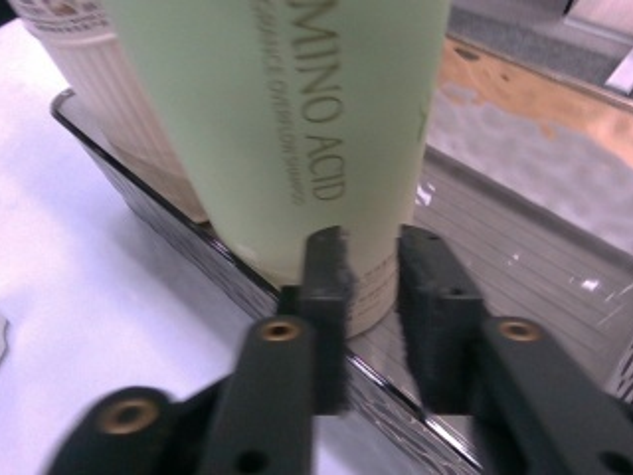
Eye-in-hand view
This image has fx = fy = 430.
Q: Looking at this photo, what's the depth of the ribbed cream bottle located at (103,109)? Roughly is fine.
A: 18 cm
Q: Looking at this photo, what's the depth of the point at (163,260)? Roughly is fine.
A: 24 cm
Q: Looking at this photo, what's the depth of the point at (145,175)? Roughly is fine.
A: 21 cm
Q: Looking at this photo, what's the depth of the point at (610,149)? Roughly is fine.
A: 19 cm
